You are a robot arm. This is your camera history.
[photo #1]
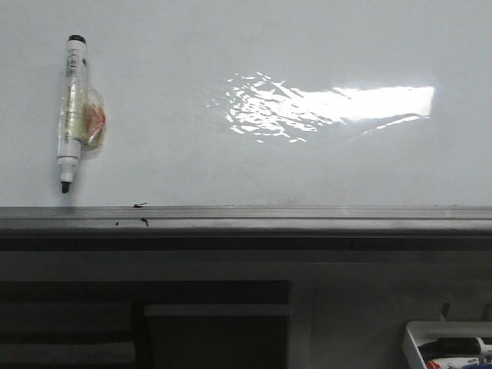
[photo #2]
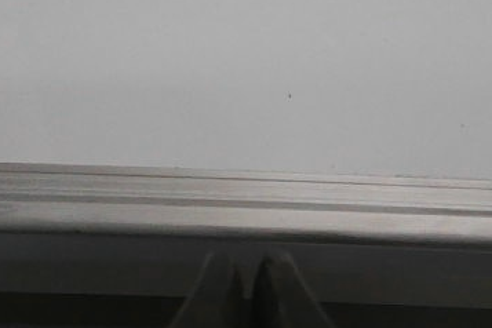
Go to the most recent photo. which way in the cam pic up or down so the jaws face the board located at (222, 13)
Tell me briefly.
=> Nudge it up.
